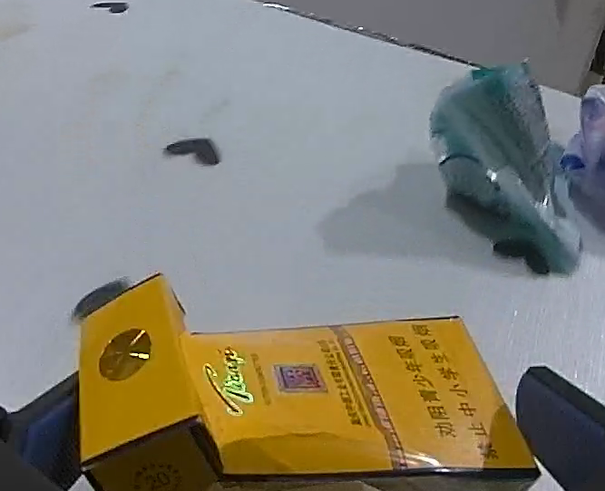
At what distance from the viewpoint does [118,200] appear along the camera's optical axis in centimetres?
27.5

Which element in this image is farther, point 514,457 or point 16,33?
point 16,33

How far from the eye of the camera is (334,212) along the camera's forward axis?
0.971 feet

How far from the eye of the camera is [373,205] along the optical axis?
30.6 centimetres

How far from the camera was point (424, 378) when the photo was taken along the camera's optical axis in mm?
129

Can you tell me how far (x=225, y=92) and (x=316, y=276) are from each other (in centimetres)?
16.4

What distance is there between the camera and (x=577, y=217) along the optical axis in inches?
13.01

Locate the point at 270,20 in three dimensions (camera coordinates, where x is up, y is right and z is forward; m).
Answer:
(0.173, -0.025, 0.502)

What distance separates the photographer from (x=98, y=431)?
0.108 metres

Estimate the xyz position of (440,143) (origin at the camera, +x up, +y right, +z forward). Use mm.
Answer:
(47, 64, 306)

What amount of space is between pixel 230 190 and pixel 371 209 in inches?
2.49

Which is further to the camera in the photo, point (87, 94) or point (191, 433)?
point (87, 94)

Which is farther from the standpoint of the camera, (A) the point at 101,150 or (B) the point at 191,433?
(A) the point at 101,150

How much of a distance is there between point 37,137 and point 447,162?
7.70 inches

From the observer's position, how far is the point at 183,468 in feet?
0.353

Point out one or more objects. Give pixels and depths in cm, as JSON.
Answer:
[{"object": "teal wrapper", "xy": [502, 145], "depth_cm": 28.8}, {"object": "yellow cigarette pack", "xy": [356, 408], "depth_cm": 12.1}]

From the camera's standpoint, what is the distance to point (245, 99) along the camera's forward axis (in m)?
0.377

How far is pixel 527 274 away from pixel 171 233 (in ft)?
0.495
